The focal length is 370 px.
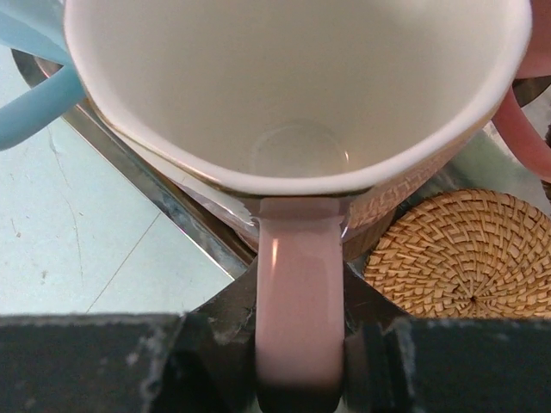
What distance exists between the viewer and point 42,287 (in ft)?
0.69

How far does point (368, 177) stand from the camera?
0.06 metres

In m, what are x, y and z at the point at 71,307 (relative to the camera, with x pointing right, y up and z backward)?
(-0.112, -0.056, -0.210)

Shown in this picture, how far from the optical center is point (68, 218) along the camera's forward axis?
8.05 inches

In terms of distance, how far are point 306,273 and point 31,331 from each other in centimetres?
4.8

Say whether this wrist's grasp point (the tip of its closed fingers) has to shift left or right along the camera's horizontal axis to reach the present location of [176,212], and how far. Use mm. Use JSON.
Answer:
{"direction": "left", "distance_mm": 60}

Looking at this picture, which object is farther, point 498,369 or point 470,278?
point 470,278

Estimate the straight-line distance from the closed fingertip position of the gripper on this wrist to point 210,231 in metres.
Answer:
0.06

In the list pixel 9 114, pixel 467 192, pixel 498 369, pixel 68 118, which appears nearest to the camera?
pixel 498 369

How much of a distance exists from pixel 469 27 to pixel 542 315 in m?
0.16

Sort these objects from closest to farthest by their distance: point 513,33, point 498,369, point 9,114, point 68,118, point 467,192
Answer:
point 498,369 → point 513,33 → point 9,114 → point 467,192 → point 68,118

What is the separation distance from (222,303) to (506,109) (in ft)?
0.42

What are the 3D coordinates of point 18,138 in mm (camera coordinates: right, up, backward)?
(-86, 23, -129)

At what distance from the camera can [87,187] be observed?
0.20 meters

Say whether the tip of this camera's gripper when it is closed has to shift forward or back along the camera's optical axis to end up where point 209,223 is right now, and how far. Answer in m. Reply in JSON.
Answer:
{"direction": "forward", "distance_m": 0.040}

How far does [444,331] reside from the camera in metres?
0.04

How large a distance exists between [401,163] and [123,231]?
174 millimetres

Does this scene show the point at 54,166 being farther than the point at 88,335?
Yes

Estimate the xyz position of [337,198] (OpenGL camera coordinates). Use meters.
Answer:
(0.011, 0.001, -0.067)

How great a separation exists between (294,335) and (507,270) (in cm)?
15.3

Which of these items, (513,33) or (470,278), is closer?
(513,33)

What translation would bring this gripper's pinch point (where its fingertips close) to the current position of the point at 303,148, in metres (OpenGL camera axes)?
(0.003, 0.045, -0.025)

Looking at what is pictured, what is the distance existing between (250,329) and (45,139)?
0.18 meters

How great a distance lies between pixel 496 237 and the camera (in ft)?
0.57

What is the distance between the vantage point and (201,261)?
0.20 metres

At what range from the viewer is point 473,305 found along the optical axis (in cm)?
17.9

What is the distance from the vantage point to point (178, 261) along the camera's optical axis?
0.20 m
